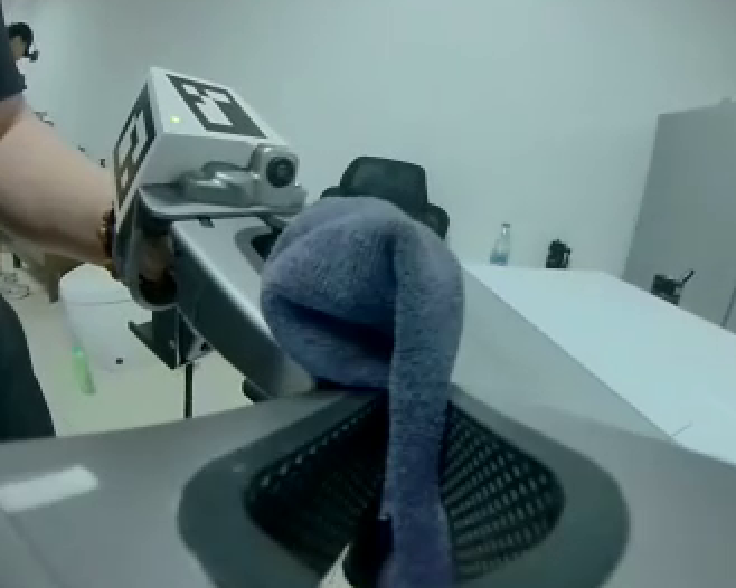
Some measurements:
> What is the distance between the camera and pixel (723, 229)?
56.6 centimetres
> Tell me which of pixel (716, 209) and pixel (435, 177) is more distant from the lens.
pixel (435, 177)
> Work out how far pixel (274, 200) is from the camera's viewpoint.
18.8 centimetres
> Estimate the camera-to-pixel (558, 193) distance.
110.3 centimetres
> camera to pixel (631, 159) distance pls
95.6 centimetres
